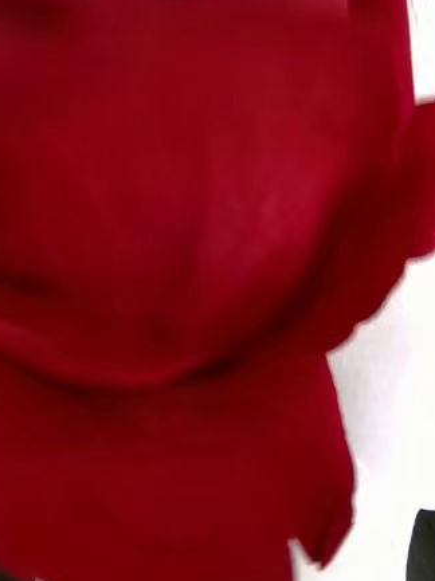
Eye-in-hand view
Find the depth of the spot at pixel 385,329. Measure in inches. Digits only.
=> 4.4
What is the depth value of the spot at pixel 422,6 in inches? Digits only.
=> 3.6
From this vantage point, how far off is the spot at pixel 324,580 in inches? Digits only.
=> 5.2
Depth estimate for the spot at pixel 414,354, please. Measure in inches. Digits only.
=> 4.5
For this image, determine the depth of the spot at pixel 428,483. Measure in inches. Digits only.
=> 4.9
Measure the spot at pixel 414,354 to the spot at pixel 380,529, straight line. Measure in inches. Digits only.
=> 1.8
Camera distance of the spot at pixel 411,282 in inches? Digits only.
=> 4.3
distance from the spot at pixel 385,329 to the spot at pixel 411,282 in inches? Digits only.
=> 0.4
